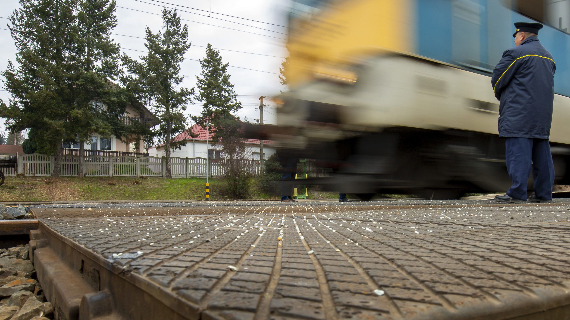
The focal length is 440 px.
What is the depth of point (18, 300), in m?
1.578
